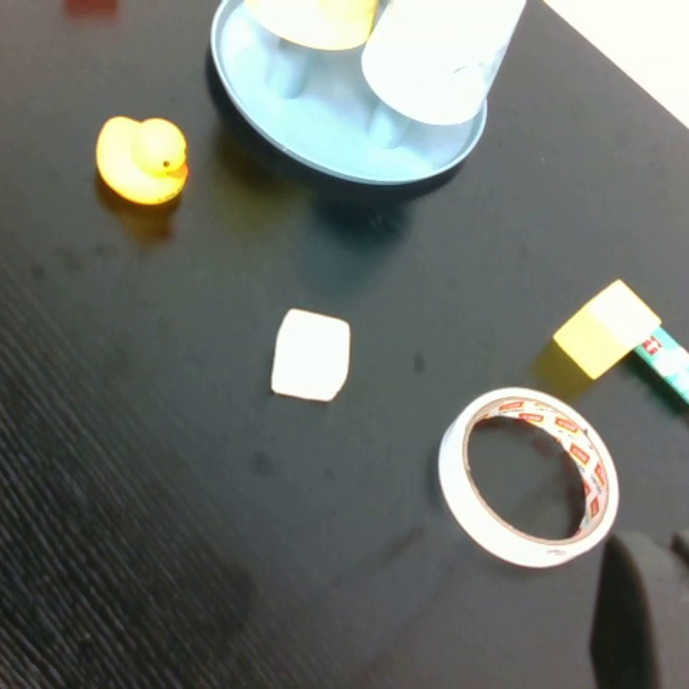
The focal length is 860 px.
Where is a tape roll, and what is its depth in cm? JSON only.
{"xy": [536, 408], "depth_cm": 47.9}
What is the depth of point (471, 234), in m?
0.562
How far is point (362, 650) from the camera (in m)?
0.405
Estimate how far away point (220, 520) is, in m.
0.417
